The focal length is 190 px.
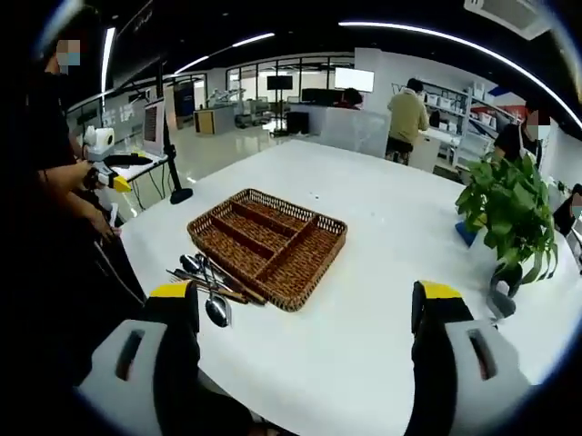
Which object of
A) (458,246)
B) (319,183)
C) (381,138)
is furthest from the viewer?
(381,138)

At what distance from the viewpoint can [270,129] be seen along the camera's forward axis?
4.991 metres

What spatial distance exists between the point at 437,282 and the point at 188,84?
7.466 meters

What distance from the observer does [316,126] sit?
14.922 ft

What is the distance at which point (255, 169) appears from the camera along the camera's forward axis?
0.870m

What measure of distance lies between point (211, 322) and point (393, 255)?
17.64 inches

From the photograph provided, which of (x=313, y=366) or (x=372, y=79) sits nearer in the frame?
(x=313, y=366)

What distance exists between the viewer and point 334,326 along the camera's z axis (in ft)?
0.976

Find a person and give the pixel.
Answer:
(55, 183)

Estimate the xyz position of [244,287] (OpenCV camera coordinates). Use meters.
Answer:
(-0.119, 0.177, 0.360)

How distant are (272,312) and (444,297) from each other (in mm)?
326

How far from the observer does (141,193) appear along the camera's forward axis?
221.1 centimetres

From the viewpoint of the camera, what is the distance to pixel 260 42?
4.203 m

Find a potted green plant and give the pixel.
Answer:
(508, 213)

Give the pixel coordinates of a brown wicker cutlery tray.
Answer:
(270, 242)

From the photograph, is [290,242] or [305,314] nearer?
[305,314]

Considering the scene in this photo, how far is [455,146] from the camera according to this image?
1.920 metres

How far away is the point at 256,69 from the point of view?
5298 mm

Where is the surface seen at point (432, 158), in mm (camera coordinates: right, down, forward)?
(1967, -664, 2356)

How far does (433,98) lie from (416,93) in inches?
130.43
